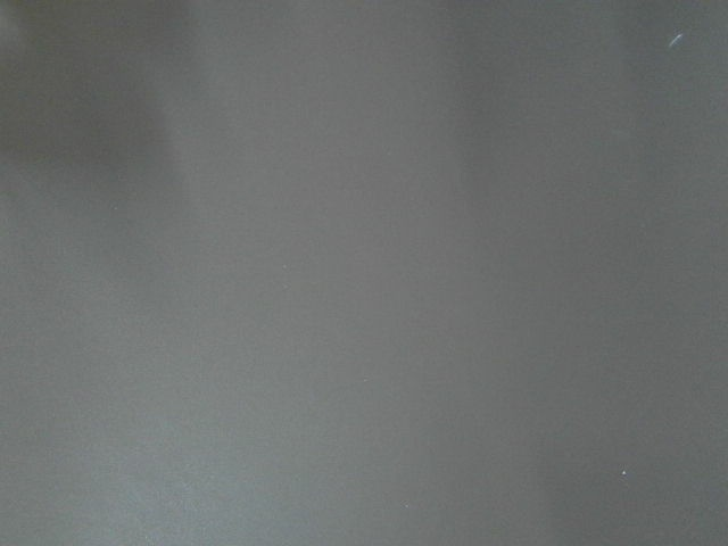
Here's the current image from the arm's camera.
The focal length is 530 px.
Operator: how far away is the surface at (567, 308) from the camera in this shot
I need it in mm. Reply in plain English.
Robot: From the lens, the surface at (567, 308) is about 303 millimetres away.
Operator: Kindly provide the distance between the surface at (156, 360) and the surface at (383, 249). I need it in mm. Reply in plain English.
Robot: The vector from the surface at (156, 360) to the surface at (383, 249) has a length of 146 millimetres.
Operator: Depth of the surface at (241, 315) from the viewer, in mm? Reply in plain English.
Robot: The picture puts the surface at (241, 315) at a depth of 302 millimetres.
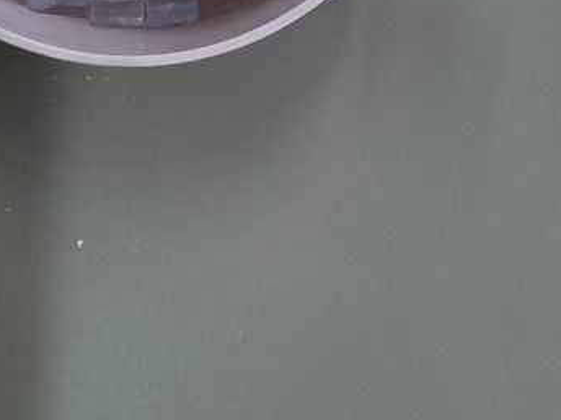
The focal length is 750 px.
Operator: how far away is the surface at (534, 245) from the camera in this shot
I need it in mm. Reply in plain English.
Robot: From the lens, the surface at (534, 245) is about 364 millimetres away.
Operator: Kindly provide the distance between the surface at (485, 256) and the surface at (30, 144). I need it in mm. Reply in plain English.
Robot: The vector from the surface at (485, 256) to the surface at (30, 144) has a length of 214 millimetres.
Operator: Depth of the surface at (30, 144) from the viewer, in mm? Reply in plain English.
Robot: The picture puts the surface at (30, 144) at a depth of 324 millimetres.
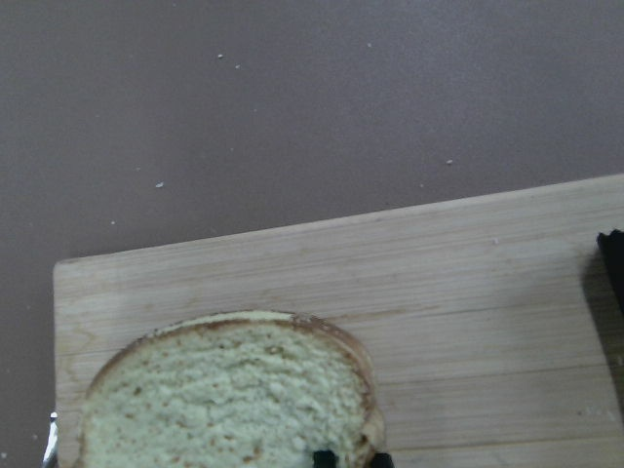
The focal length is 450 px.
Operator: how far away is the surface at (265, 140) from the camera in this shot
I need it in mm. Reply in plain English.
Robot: From the lens, the surface at (265, 140) is about 211 millimetres away.
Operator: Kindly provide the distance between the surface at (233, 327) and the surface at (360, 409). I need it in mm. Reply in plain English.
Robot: The vector from the surface at (233, 327) to the surface at (360, 409) has a length of 49 millimetres.
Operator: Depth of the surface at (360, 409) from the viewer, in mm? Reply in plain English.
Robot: The picture puts the surface at (360, 409) at a depth of 143 millimetres.
